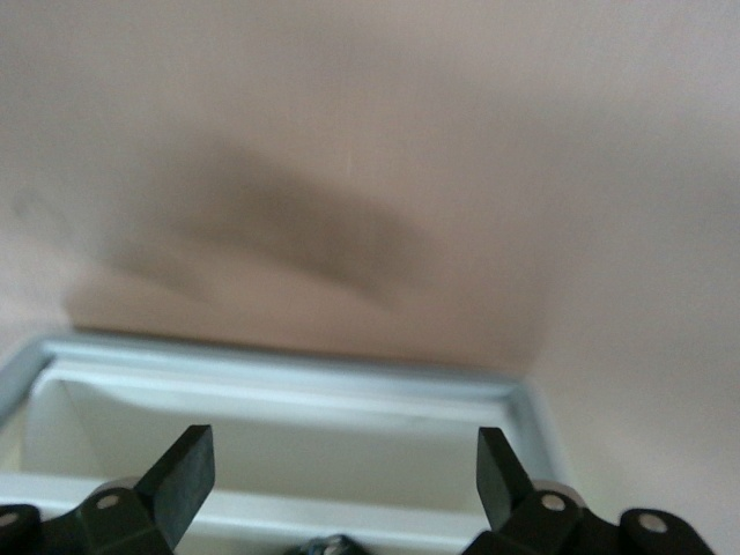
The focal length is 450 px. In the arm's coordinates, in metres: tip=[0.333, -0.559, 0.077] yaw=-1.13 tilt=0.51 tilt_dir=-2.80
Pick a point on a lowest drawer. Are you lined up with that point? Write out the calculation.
Lowest drawer: pixel (289, 376)
Going straight down, the gripper lands at: (362, 310)
Error right in the image ≈ -0.040 m
Error up in the image ≈ -0.038 m
Image right, in the arm's axes = (cos(yaw), sin(yaw)) = (cos(-1.13), sin(-1.13)) = (0.427, -0.904)
Image up, in the arm's axes = (-sin(yaw), cos(yaw)) = (0.904, 0.427)
Move = error right × image right + error up × image up = -0.040 × (0.427, -0.904) + (-0.038) × (0.904, 0.427) = (-0.051, 0.020) m
Target = tip + move = (0.333, -0.559) + (-0.051, 0.020) = (0.282, -0.539) m
Distance to move = √((-0.051)² + 0.020²) = 0.055 m
Lined up (within 0.02 m)? 0.055 ≥ 0.02, so no
